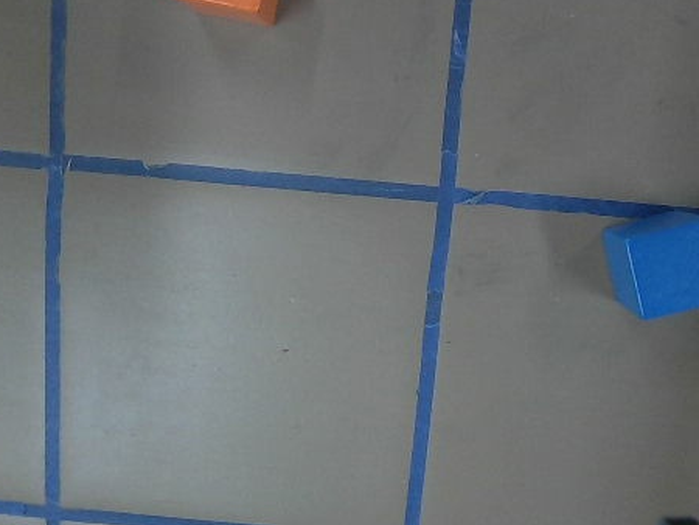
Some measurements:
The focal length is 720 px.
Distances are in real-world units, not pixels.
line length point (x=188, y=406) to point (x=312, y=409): 82 mm
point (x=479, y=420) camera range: 470 mm
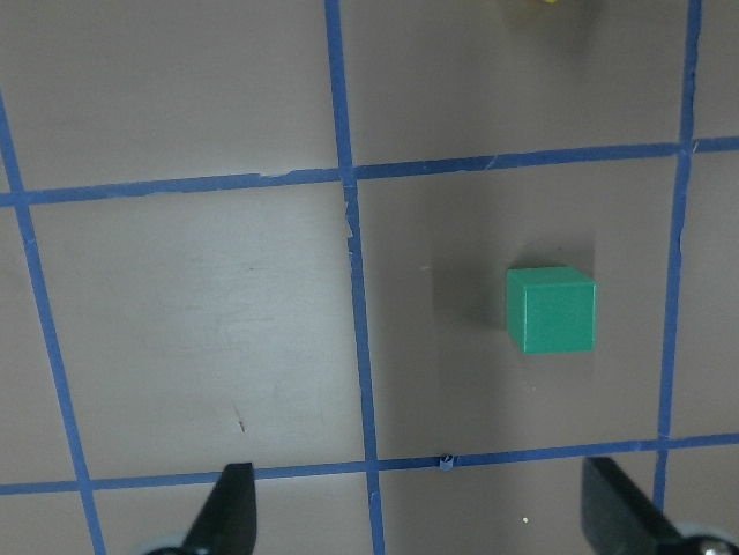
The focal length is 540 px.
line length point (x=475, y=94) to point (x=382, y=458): 292 mm
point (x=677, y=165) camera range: 386 mm
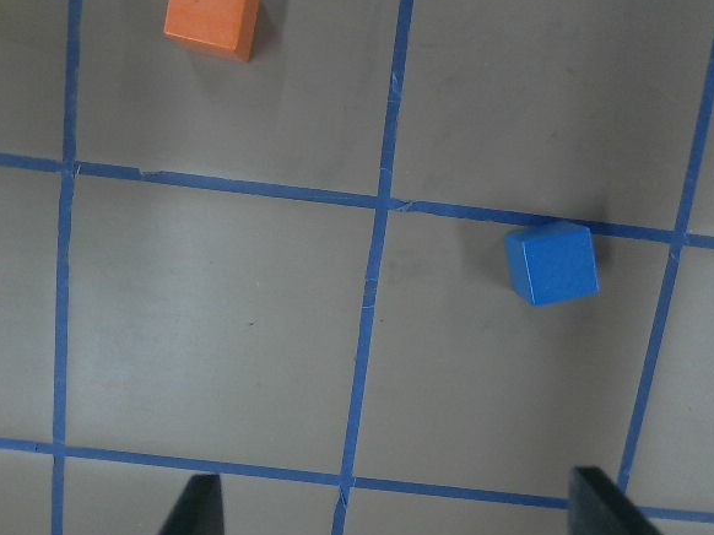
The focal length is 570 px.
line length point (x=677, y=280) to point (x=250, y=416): 366 mm
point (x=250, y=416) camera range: 476 mm
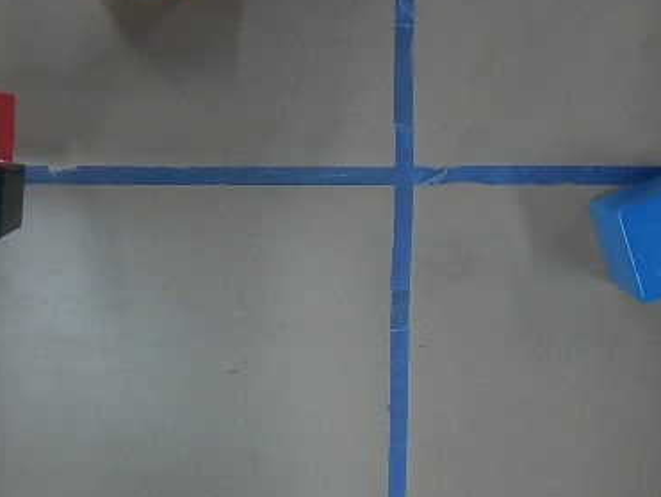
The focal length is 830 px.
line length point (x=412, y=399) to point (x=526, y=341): 71 mm
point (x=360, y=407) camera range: 463 mm
